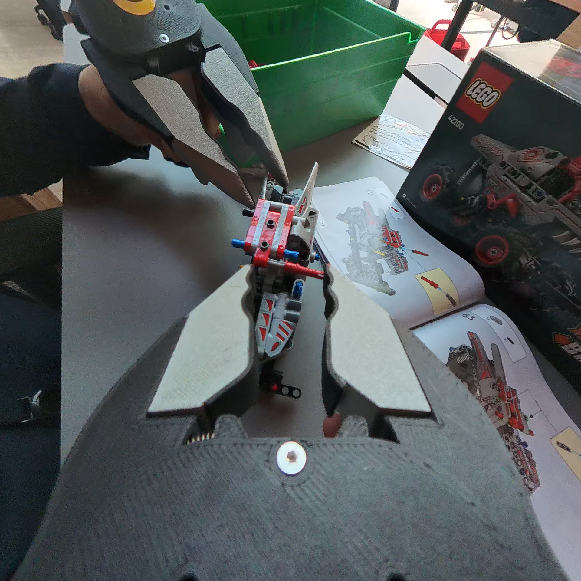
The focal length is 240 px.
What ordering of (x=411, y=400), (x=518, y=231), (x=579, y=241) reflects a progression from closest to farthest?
(x=411, y=400)
(x=579, y=241)
(x=518, y=231)

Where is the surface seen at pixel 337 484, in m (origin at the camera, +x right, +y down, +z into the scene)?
(0.009, 0.037, 0.046)

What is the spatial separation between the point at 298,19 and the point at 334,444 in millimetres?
578

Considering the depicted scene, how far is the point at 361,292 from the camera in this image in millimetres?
109

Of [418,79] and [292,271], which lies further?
[418,79]

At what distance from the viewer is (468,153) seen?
213 mm

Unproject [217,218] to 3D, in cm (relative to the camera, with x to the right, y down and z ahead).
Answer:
(-8.0, -7.9, 26.7)

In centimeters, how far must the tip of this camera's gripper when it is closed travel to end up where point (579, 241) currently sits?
20.5

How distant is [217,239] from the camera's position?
9.99 inches

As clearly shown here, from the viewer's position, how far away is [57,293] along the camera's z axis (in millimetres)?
354

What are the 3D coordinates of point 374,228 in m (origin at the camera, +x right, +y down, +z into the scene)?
(0.094, -0.069, 0.272)

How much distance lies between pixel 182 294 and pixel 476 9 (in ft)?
16.275

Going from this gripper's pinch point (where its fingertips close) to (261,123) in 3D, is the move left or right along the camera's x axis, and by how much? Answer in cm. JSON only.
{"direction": "left", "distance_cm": 2.1}

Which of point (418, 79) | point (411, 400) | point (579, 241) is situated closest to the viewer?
point (411, 400)

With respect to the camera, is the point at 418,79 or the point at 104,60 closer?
the point at 104,60

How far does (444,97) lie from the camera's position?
17.54 inches

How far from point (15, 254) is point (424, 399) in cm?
46.7

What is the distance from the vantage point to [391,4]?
1026 millimetres

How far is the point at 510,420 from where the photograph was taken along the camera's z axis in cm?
19.0

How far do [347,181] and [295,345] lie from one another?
8.85 inches

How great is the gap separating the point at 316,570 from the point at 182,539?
0.022 metres

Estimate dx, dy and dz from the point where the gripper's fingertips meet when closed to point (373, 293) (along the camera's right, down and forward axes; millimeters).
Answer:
(74, 16, 63)

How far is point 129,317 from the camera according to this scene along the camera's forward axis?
0.207m

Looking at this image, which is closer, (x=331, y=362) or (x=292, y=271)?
(x=331, y=362)

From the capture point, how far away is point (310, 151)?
33.7 cm

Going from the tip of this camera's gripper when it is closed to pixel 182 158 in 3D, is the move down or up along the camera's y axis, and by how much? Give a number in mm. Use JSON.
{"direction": "up", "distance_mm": 76}

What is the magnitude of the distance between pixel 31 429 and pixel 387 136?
51.8 cm
